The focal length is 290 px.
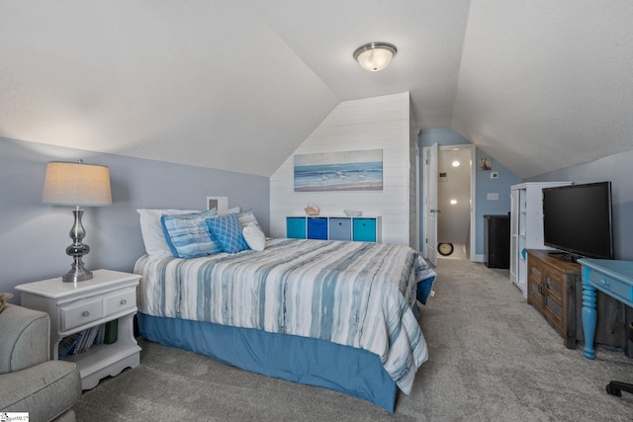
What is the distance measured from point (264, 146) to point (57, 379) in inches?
121

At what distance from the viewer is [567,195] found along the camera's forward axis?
2596mm

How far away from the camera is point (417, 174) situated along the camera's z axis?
5.43m

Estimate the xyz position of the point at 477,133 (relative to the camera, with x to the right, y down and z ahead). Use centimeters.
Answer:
(247, -119, 449)

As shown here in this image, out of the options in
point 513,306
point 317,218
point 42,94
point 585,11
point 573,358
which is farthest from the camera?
point 317,218

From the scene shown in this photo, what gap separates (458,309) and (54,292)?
3.28 m

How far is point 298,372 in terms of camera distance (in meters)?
1.80

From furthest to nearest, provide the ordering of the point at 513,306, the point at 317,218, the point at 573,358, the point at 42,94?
the point at 317,218 > the point at 513,306 > the point at 573,358 > the point at 42,94

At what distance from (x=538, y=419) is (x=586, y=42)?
2.02 meters

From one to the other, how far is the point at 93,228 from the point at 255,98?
72.2 inches

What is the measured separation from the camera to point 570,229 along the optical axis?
8.33 ft

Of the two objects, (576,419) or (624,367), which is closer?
(576,419)

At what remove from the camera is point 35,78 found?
5.39ft

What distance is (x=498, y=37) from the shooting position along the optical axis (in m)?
2.08

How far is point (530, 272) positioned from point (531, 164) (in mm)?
1657

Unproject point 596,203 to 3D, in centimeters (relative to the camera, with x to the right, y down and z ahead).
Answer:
(212, -6, 221)

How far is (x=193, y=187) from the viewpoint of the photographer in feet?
10.2

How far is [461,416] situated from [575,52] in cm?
215

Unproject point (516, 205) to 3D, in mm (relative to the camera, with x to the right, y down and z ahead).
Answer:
(2490, -74, 3631)

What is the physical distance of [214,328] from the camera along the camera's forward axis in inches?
80.7

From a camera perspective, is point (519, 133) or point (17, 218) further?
point (519, 133)

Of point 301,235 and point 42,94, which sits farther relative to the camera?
point 301,235

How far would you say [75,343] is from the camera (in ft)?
6.15
